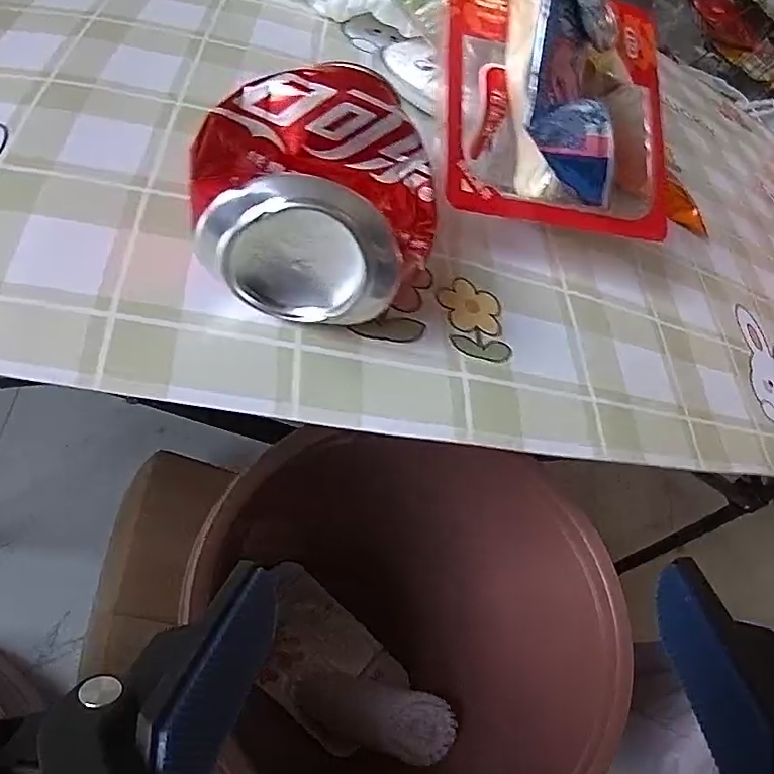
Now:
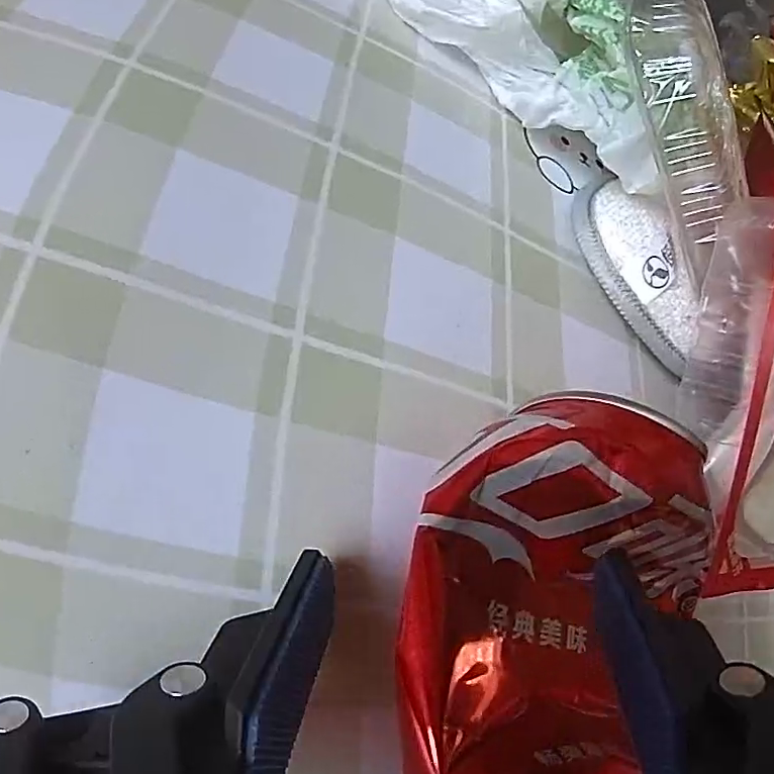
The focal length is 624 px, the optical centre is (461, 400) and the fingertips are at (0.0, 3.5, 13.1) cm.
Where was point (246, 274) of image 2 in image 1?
[152, 84]
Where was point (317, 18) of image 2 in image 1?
out of view
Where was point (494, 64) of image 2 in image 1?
out of view
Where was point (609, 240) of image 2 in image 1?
[392, 62]
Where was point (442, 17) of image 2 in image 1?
out of view
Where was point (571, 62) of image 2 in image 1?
out of view
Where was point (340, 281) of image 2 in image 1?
[205, 85]
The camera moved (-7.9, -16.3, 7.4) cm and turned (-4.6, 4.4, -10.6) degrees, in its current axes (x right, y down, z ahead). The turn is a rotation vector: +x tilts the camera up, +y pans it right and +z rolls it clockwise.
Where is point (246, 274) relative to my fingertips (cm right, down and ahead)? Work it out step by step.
In image 1: (152, 84)
Lens distortion: too large to triangulate
Depth by eye ≈ 14.1 cm
Right of the camera ≈ -5.2 cm
Down from the camera ≈ -3.0 cm
Offset = (right, down, depth) − fingertips = (-5.2, -3.0, 14.1) − (0.0, 3.5, 13.1) = (-5.2, -6.5, 1.0) cm
Between the fingers? no
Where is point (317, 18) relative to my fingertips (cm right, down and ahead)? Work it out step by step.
In image 1: out of view, so can't triangulate
Depth by eye ≈ 18.5 cm
Right of the camera ≈ -5.0 cm
Down from the camera ≈ -13.4 cm
Offset = (right, down, depth) − fingertips = (-5.0, -13.4, 18.5) − (0.0, 3.5, 13.1) = (-5.0, -16.9, 5.4) cm
Between the fingers? no
